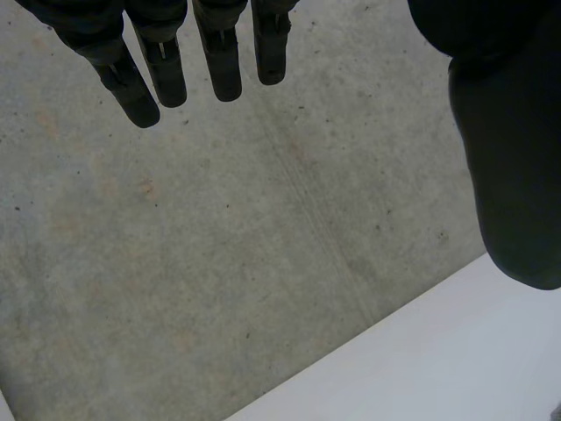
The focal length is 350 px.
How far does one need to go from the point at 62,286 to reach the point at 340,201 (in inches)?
19.60

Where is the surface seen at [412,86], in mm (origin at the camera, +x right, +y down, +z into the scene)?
(272, -264, 710)

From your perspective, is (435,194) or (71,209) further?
(435,194)

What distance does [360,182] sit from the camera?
0.663 m

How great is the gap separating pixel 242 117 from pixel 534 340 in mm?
538

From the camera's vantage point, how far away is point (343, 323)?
2.043 ft

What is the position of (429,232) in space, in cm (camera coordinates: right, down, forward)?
(29.2, 3.8, 67.5)

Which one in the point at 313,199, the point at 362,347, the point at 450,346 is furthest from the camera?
the point at 313,199

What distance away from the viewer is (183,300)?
22.90 inches

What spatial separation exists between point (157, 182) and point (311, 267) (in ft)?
1.022

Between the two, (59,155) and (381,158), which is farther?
(381,158)

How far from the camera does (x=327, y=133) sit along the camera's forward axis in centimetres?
66.4

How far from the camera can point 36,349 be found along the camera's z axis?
53.8 cm

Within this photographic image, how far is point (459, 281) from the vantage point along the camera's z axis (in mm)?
614

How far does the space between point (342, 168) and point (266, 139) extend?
0.155 m

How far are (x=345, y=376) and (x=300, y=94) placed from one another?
500 millimetres

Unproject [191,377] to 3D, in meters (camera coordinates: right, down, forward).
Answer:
(-0.149, 0.273, 0.568)

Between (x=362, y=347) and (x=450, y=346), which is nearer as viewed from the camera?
(x=450, y=346)

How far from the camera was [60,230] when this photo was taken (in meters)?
0.564

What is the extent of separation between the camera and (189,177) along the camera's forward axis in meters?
0.610

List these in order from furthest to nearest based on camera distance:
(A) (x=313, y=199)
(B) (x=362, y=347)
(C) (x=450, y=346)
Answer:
(A) (x=313, y=199) → (B) (x=362, y=347) → (C) (x=450, y=346)

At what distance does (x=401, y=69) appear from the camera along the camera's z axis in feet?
2.330

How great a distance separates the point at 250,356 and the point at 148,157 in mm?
388
